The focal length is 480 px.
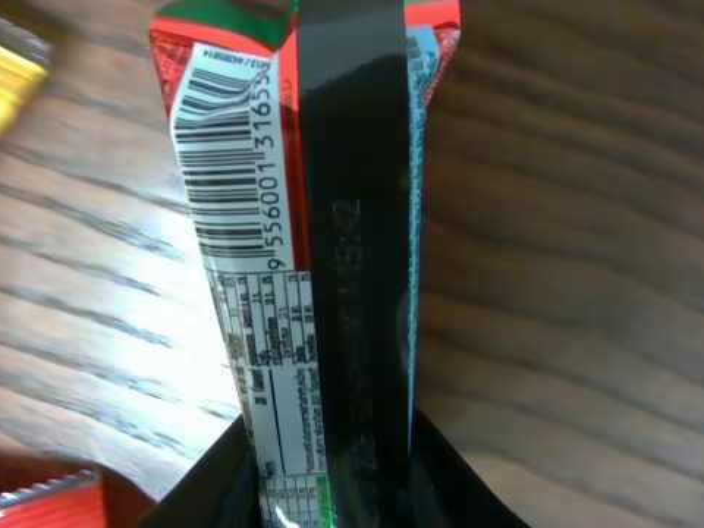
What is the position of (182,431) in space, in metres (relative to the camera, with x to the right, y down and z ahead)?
(-0.036, 0.036, 0.099)

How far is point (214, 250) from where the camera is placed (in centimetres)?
6.0

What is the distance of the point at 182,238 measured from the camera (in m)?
0.08

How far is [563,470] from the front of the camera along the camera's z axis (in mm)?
100

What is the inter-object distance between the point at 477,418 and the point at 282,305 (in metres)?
0.05

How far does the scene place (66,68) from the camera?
0.231ft

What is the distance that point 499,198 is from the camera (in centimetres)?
7.7

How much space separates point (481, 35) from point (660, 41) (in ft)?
0.08

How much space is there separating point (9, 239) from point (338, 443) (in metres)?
0.07

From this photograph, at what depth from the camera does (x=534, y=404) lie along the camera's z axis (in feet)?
0.30

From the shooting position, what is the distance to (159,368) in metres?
0.09

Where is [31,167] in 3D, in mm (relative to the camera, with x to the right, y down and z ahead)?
(-54, -16, 77)

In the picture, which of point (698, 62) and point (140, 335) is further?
point (140, 335)

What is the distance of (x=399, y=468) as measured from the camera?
0.232ft

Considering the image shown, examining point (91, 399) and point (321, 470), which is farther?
point (91, 399)

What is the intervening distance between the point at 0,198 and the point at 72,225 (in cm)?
1.3
